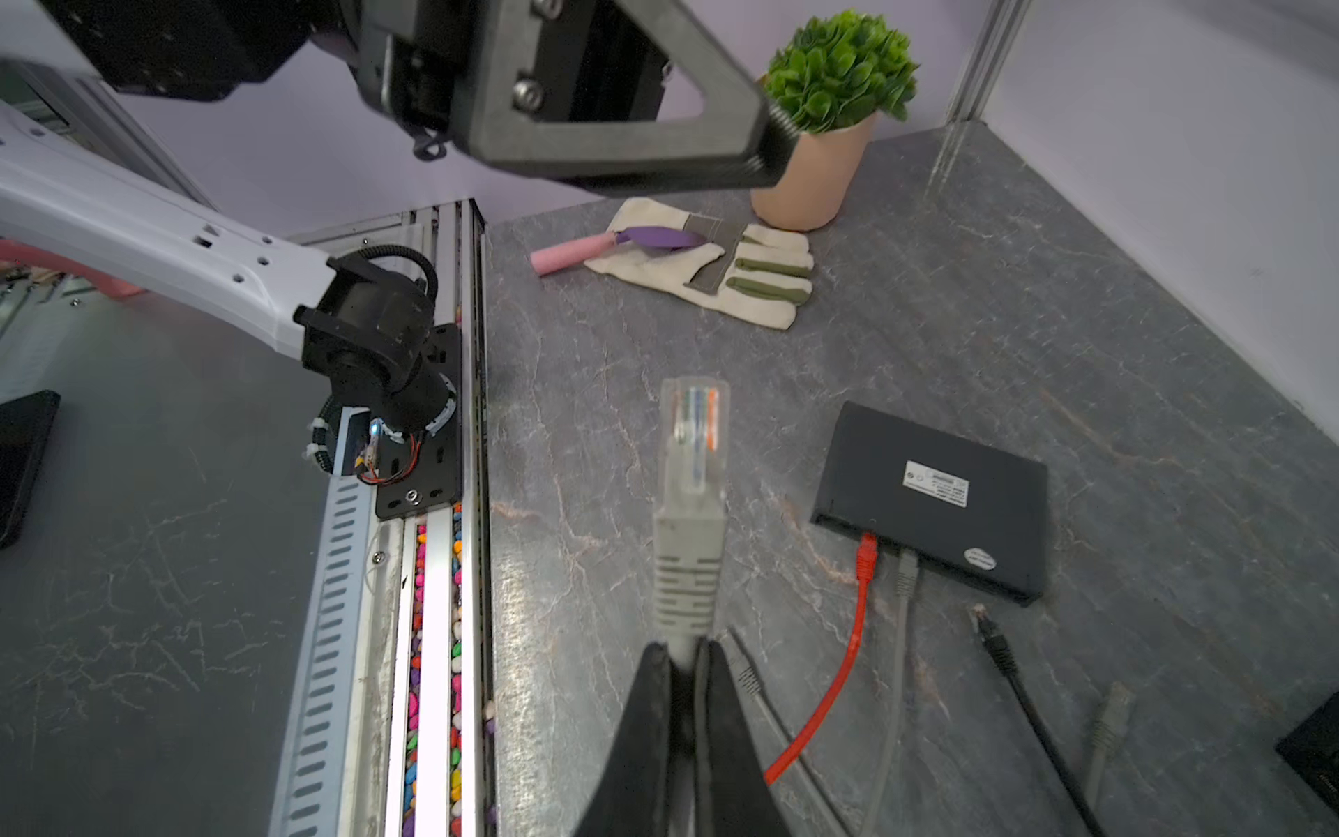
After a left-right mirror of this image, would the switch sit in the right or left half? Left
Which border of the frame, right or left, lies nearest the switch? Right
